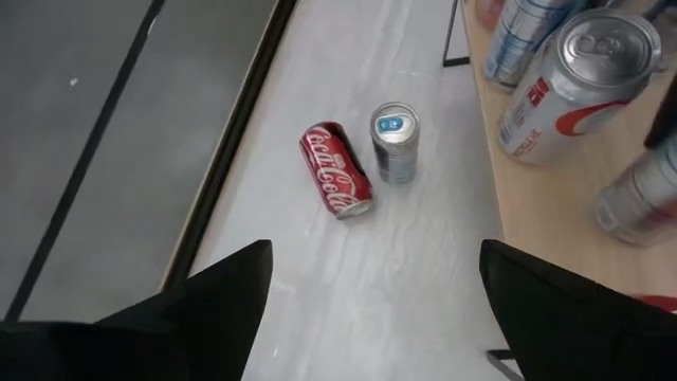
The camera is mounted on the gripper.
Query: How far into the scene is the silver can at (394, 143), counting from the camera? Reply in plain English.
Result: Maybe 35.3 cm.
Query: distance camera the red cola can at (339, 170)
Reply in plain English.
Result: I'd estimate 42.6 cm.
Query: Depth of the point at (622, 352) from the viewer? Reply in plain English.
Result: 5.7 cm.
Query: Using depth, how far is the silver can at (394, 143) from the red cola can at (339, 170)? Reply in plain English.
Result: It's about 9.6 cm.
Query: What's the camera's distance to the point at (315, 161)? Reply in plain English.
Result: Roughly 44.0 cm.
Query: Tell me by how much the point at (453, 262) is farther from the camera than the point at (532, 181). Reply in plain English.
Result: Depth difference is 13.4 cm.
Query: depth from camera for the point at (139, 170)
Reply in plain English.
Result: I'd estimate 155.4 cm.
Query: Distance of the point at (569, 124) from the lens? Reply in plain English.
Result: Around 22.7 cm.
